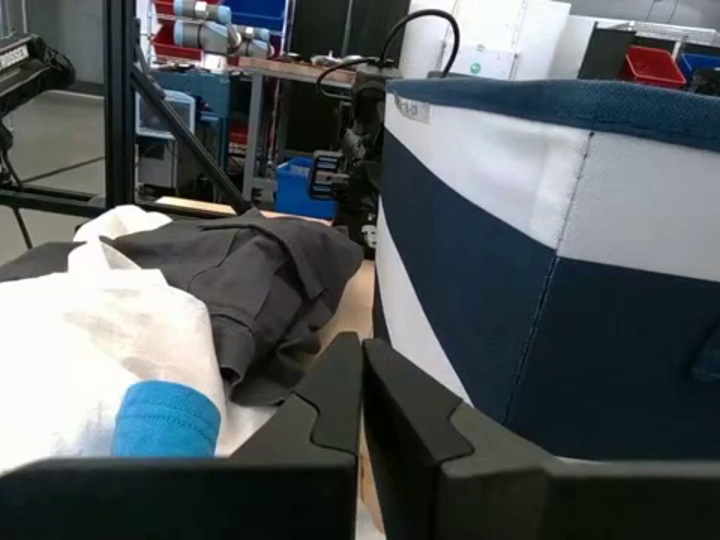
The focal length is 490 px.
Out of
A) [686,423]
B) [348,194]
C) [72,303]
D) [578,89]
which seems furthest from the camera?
[348,194]

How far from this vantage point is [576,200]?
0.435 feet

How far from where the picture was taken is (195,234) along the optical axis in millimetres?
470

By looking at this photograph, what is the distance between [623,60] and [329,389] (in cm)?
452.8

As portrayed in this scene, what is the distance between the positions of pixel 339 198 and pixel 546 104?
1.553 feet

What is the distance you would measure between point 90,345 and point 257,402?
13.4 cm

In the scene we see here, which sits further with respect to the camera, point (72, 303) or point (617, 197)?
point (72, 303)

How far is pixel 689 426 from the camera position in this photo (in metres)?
0.157

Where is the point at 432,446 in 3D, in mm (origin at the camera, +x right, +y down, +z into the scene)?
(9, 22, 63)

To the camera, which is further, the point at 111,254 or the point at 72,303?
the point at 111,254

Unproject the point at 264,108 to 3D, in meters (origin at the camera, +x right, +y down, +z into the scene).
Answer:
(-0.534, -0.898, 2.671)

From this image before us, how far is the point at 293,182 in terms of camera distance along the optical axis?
7.226 feet

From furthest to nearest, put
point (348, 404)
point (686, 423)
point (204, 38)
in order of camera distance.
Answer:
point (204, 38) > point (686, 423) > point (348, 404)

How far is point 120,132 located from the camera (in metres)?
0.686

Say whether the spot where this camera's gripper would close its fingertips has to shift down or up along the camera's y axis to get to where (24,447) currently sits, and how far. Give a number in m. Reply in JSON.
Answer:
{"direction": "down", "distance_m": 0.071}

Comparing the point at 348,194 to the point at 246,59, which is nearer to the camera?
the point at 348,194

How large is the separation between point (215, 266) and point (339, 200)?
0.214 metres

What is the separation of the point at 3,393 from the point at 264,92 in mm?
2605

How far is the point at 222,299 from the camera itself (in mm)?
393

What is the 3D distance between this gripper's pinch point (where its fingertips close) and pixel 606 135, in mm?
83

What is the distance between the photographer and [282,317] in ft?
1.392

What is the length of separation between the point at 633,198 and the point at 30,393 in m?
0.290

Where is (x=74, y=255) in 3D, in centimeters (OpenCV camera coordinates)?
(-23.4, -1.2, 37.7)

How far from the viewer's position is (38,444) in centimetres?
23.1

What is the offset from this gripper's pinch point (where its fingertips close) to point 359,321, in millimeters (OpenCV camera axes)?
(-2, 41, 455)

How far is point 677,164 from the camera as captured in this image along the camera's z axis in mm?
132

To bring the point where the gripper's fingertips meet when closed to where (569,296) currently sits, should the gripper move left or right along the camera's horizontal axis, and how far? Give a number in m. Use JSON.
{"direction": "right", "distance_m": 0.058}
